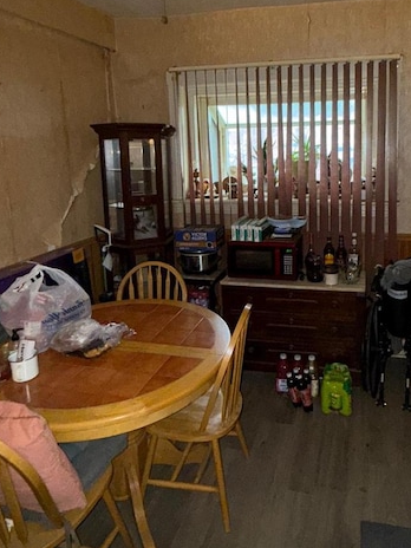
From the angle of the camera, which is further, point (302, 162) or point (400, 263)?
point (302, 162)

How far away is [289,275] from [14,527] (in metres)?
2.05

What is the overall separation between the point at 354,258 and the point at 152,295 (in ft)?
4.99

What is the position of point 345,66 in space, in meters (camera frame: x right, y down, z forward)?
(1.05, -1.57, 2.81)

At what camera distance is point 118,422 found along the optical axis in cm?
157

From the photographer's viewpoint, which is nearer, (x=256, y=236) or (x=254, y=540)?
(x=254, y=540)

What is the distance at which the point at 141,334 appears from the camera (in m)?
2.17

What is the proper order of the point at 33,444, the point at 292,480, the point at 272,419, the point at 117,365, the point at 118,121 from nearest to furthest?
1. the point at 33,444
2. the point at 117,365
3. the point at 292,480
4. the point at 272,419
5. the point at 118,121

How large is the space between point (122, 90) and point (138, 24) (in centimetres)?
56

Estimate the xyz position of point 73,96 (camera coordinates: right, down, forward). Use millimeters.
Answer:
(-981, -1368, 3149)

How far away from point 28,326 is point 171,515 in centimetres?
113

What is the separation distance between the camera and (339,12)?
9.04 feet

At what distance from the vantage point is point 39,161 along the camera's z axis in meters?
2.94

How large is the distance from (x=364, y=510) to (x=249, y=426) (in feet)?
2.73

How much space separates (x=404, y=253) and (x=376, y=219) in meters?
0.36

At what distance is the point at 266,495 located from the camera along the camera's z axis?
223cm

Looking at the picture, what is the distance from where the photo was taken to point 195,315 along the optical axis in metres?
2.36

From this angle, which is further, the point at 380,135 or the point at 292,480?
the point at 380,135

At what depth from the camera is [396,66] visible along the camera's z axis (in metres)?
2.72

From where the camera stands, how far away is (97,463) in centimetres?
183

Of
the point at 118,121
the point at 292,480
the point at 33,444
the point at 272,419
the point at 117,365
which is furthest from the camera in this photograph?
the point at 118,121

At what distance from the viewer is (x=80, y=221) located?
340 cm

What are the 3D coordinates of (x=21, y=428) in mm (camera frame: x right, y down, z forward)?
(-517, 427, 1387)
